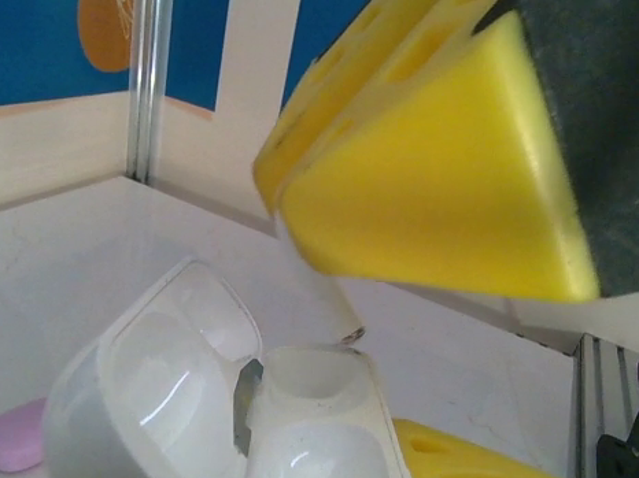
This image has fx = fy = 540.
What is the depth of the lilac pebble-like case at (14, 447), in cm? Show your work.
True size ≈ 4.2 cm
Edge pixels: (14, 408), (14, 471)
Size in pixels = 471 − 408 = 63 px
Depth = focal length × true size / size in pixels = 540 × 4.2 / 63 = 36.0 cm
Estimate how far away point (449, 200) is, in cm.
6.0
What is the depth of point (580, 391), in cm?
58.3
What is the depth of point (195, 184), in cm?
90.5
